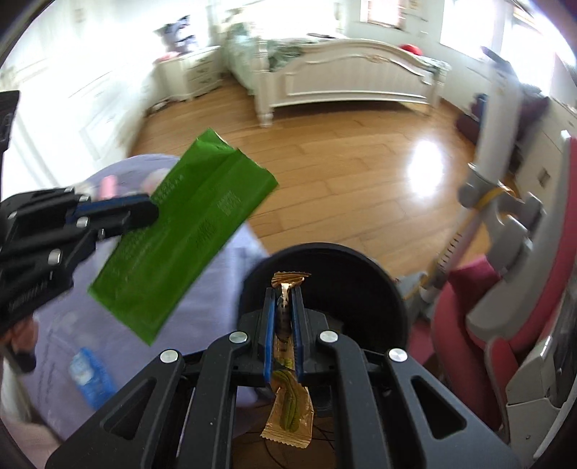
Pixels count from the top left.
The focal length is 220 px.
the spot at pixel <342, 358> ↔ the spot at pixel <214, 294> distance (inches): 6.6
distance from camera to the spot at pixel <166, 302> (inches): 4.9
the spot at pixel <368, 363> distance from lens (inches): 2.7
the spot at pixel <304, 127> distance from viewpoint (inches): 55.6
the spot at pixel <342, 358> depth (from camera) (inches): 2.6
